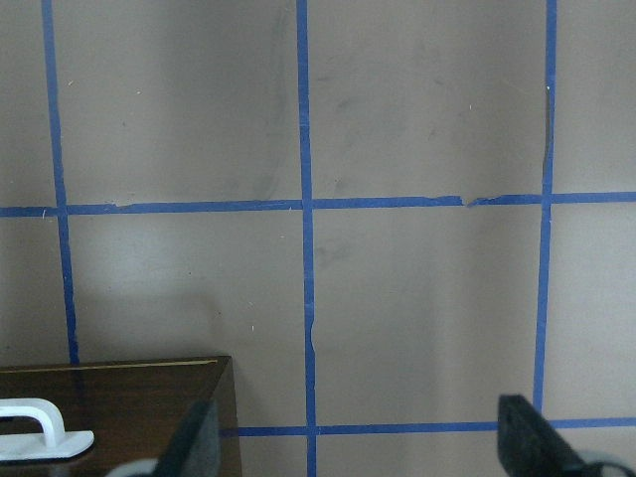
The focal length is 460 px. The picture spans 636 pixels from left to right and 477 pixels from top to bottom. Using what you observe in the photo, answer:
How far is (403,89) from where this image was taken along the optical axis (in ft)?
1.461

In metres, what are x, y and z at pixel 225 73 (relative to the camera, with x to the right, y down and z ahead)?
(-0.090, -0.161, 0.443)

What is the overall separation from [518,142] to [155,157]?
1.169ft

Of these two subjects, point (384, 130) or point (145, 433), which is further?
point (384, 130)

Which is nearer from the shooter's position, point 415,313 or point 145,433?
point 145,433

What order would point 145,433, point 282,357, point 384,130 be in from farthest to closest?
point 282,357, point 384,130, point 145,433

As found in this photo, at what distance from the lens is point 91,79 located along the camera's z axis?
44.3 centimetres

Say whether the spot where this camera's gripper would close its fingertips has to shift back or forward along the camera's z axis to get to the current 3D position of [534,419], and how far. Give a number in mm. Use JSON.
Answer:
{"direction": "back", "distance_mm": 34}

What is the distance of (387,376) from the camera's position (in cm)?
48.2

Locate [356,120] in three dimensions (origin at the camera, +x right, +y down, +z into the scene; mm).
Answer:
(36, -117, 449)

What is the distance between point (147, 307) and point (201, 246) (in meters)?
0.085

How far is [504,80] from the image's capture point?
44.4cm

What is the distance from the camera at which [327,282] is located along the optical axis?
0.470 m

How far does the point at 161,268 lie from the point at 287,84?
22.2 cm

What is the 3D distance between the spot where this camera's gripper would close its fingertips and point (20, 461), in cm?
27.1

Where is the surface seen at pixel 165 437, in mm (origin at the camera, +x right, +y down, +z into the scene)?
(-114, 147, 342)

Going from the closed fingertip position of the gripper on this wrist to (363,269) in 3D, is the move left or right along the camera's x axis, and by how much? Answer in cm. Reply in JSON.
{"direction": "right", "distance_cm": 3.2}

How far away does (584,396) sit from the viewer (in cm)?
48.5

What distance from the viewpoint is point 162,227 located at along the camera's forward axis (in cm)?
46.2

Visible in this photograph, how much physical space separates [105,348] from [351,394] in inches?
10.23

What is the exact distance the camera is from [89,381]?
43.7cm

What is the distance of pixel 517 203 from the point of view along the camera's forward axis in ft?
1.508

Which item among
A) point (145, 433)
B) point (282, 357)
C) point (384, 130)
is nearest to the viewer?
point (145, 433)

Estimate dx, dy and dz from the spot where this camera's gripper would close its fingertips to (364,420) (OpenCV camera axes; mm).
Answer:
(35, 134, 328)

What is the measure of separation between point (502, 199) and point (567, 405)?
233mm

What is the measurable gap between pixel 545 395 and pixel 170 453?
1.560 feet
